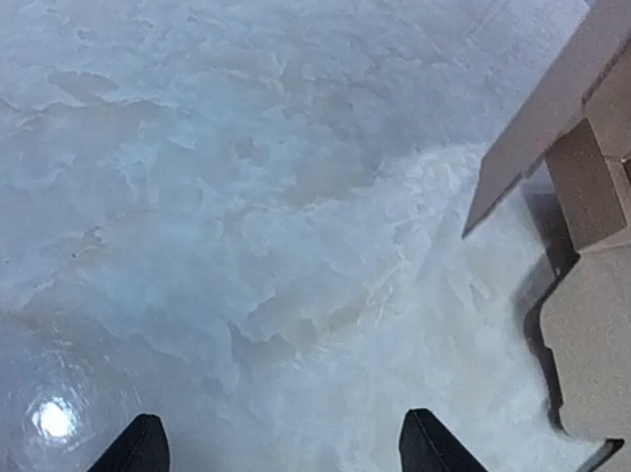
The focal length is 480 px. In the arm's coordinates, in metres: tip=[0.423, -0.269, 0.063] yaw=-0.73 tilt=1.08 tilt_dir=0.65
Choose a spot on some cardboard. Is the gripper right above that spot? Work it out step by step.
Cardboard: at (615, 118)
Going straight down, the gripper lands at: (229, 449)
Gap right in the picture ≈ 0.191 m
Gap up in the picture ≈ 0.141 m
Picture right, in the arm's axes = (cos(yaw), sin(yaw)) = (cos(-0.73), sin(-0.73)) = (0.745, -0.667)
Picture up, in the arm's axes = (-sin(yaw), cos(yaw)) = (0.667, 0.745)
Move = gap right × picture right + gap up × picture up = 0.191 × (0.745, -0.667) + 0.141 × (0.667, 0.745) = (0.236, -0.022) m
New position = tip + move = (0.423, -0.269) + (0.236, -0.022) = (0.659, -0.291) m
Distance to move = √(0.236² + (-0.022)²) = 0.237 m
Lined up (within 0.02 m)? 0.237 ≥ 0.02, so no
